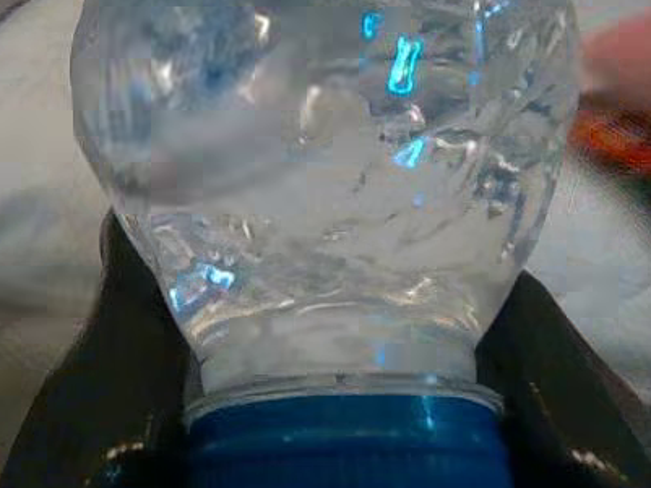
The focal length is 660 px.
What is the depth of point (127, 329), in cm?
6.5
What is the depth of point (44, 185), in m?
0.40
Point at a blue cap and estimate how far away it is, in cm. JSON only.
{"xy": [354, 475], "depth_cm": 5.6}
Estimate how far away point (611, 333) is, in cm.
38.0
